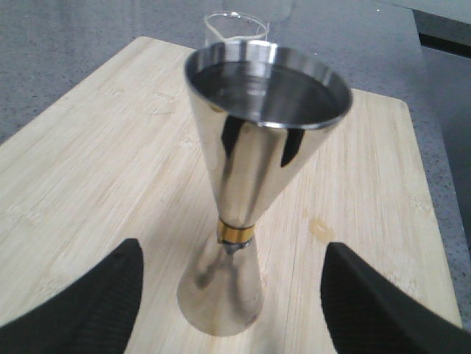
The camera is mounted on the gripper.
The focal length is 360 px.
Q: Looking at the wrist camera feed, what's the up/down separation between the jigger located at (267, 102) and the gripper's pointing line?
A: up 5.0cm
Q: how much further does the gripper need to advance to be level with the jigger located at (267, 102)
A: about 1.2cm
Q: Is the jigger located at (267, 102) left or right of the gripper, and by how much?
A: right 1.0cm
